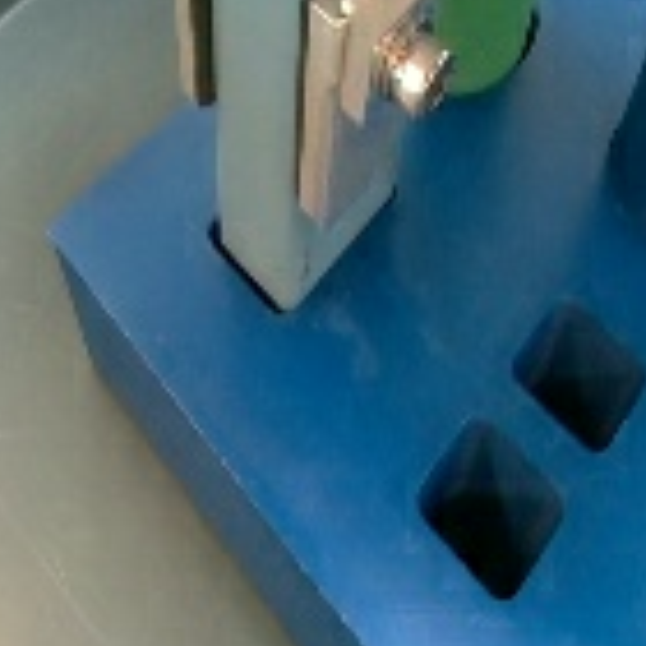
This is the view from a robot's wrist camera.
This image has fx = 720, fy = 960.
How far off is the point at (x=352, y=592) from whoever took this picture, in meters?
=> 0.143 meters
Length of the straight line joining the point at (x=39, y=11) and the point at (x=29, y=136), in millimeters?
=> 55 millimeters
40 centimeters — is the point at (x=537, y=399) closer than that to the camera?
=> yes
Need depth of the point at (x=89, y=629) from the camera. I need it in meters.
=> 0.186 meters
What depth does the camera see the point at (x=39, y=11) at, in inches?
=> 11.2 inches
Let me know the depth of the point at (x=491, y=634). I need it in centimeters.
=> 14.1 centimeters
